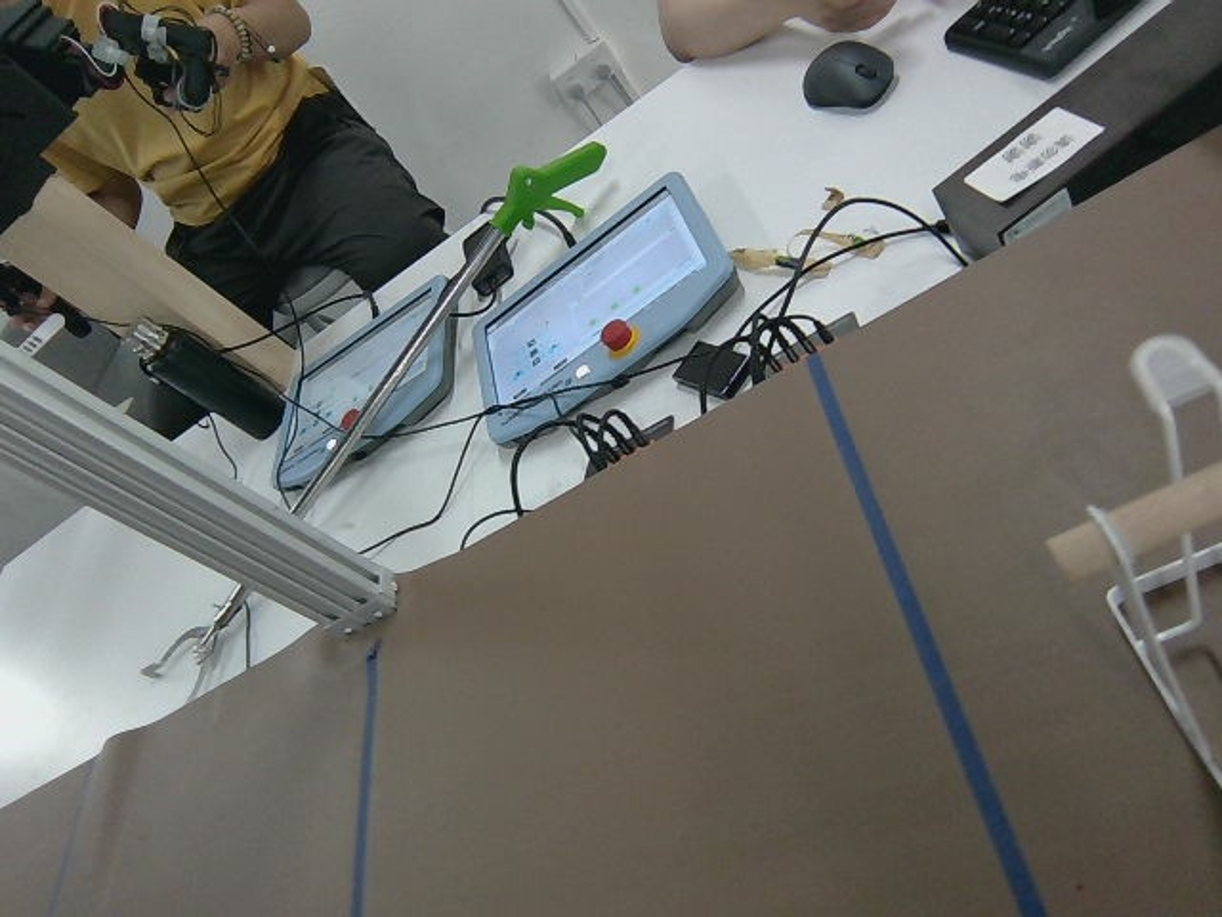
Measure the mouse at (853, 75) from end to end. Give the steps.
Physical size ≈ 9.2 cm
Opposite edges: (804, 75), (894, 75)
Size in pixels = 894 - 804 = 90 px
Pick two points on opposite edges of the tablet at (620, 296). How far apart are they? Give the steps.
Physical size ≈ 29.2 cm
Opposite edges: (484, 399), (711, 228)
Size in pixels = √((711 - 484)² + (399 - 228)²) = 284 px
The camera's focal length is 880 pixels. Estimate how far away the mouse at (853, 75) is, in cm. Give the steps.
Distance from the camera = focal length × physical size / size in pixels = 880 × 9.2 / 90 = 90.0 cm
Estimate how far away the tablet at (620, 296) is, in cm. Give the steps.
Distance from the camera = focal length × physical size / size in pixels = 880 × 29.2 / 284 = 90.5 cm
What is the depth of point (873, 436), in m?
0.522
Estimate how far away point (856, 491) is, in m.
0.509
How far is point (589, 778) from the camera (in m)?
0.513
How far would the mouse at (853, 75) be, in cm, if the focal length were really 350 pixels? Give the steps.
Distance from the camera = focal length × physical size / size in pixels = 350 × 9.2 / 90 = 35.8 cm
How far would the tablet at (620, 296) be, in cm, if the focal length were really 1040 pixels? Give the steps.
Distance from the camera = focal length × physical size / size in pixels = 1040 × 29.2 / 284 = 106.9 cm
